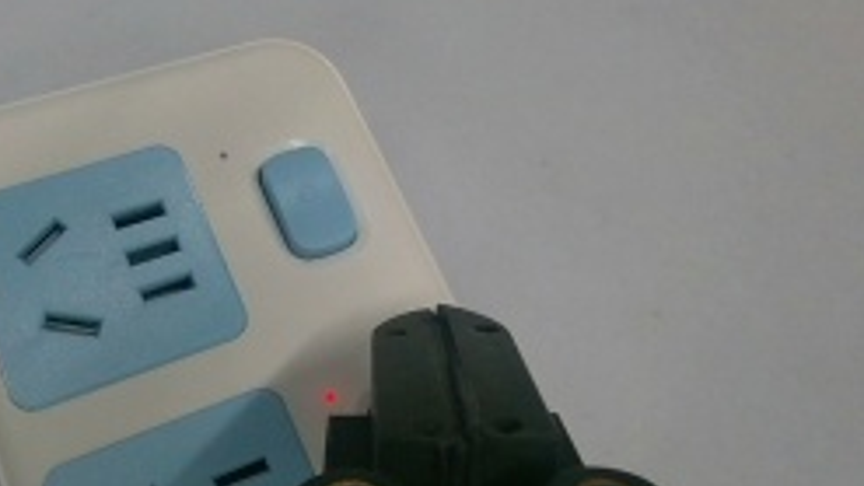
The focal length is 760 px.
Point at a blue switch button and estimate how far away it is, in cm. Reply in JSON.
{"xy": [309, 208], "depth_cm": 12.1}
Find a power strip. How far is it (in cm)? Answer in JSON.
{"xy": [176, 246], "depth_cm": 11.5}
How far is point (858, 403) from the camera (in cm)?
15.9
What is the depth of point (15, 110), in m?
0.118
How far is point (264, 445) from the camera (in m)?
0.108
